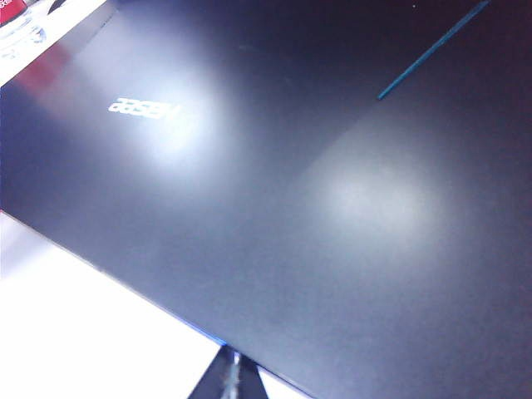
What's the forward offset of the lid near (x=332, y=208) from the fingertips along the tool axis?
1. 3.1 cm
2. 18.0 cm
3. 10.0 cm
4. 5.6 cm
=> 1
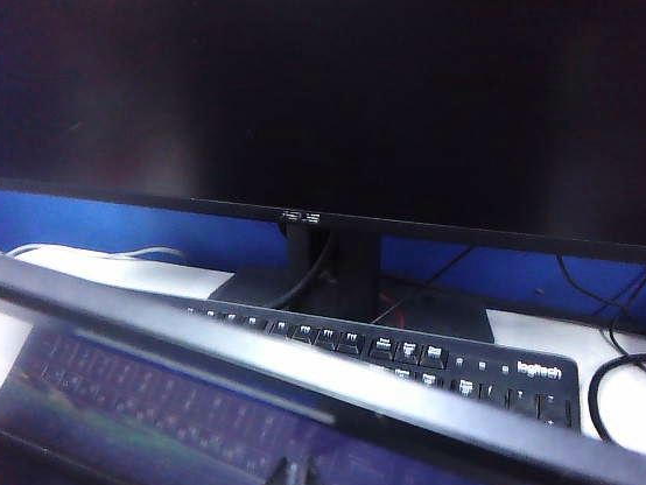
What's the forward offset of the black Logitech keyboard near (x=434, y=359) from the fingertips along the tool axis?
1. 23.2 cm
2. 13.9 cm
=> 1
